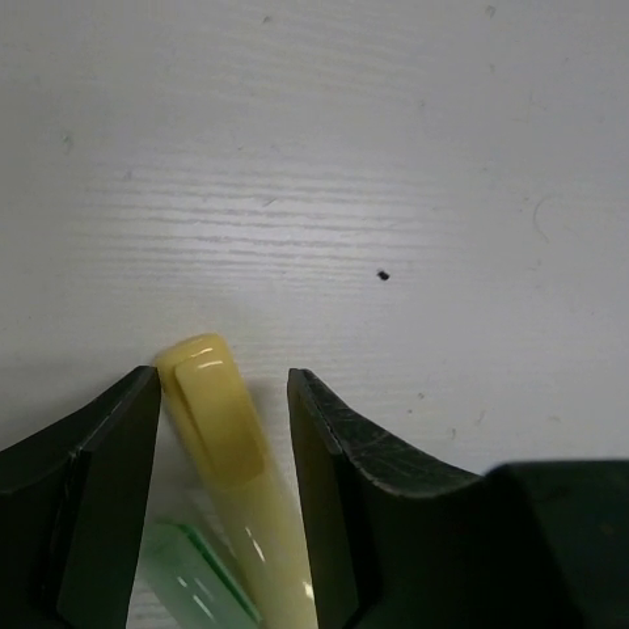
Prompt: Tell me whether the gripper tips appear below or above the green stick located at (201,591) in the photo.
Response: Above.

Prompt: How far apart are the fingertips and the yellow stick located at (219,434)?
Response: Approximately 0.02 m.

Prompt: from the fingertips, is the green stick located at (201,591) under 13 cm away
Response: Yes

